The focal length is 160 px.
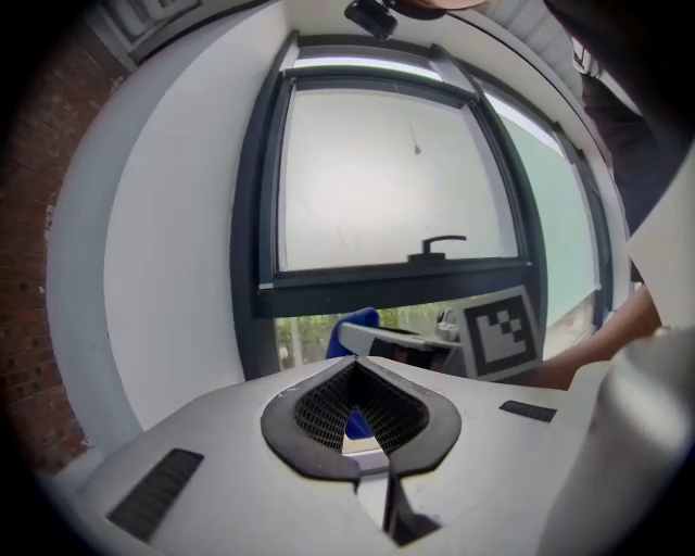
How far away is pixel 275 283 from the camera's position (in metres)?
0.34

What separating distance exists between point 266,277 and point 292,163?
36.8 centimetres

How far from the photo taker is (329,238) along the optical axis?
436mm

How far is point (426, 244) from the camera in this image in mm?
424

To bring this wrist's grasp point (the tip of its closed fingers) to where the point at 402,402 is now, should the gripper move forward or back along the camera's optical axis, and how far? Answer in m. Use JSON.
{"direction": "back", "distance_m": 0.047}

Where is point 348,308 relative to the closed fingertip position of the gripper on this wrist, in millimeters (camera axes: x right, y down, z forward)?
(-16, 19, 239)

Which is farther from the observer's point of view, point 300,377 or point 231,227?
point 231,227

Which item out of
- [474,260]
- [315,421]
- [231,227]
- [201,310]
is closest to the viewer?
[315,421]

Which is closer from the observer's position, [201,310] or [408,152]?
[201,310]

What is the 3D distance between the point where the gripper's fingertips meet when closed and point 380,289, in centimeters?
26.5

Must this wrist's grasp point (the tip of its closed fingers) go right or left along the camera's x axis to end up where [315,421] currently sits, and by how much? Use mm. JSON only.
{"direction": "left", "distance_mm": 26}

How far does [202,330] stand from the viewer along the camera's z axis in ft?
0.66

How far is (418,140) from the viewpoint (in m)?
0.47

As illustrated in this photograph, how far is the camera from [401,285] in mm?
375

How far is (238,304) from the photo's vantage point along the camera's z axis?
0.952 ft

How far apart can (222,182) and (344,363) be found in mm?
407

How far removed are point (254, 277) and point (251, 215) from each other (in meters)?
0.14

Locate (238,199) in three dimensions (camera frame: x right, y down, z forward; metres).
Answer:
(-0.256, -0.173, 0.306)

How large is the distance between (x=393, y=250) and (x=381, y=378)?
40.9cm

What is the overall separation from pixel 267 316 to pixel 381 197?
1.448 feet

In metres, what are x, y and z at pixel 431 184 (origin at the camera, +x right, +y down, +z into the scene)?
(0.267, -0.307, 0.474)

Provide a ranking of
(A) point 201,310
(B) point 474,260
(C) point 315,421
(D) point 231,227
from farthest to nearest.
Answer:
(B) point 474,260, (D) point 231,227, (A) point 201,310, (C) point 315,421

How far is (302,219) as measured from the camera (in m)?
0.43

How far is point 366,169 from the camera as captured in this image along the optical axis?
1.484 feet

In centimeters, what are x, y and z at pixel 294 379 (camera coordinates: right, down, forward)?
(-2.9, 5.3, 7.2)

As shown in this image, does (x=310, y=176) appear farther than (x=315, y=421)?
Yes

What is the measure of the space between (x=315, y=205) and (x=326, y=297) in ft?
0.86
